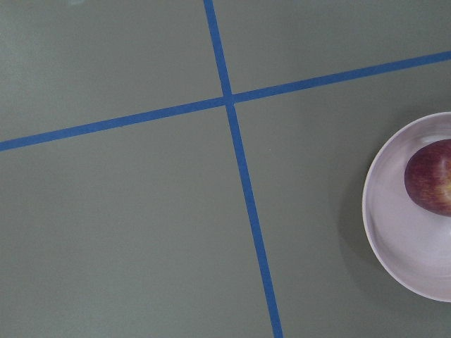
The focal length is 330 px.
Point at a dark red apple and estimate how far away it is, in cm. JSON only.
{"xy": [428, 169], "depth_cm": 30.9}
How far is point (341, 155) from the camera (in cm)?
36.7
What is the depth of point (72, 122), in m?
0.364
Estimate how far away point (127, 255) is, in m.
0.361
